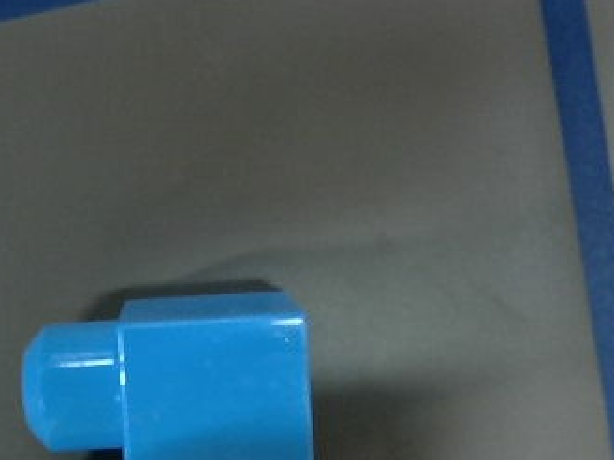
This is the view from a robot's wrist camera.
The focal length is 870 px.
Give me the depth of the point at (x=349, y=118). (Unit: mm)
193 mm.
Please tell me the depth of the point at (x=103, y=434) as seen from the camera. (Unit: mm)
The depth is 172 mm.
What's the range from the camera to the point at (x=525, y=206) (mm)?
Somewhere near 202 mm.
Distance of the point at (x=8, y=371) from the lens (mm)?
I'd say 188 mm.
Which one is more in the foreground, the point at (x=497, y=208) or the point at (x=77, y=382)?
Should be the point at (x=77, y=382).
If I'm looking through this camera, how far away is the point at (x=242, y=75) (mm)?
It's roughly 189 mm from the lens.
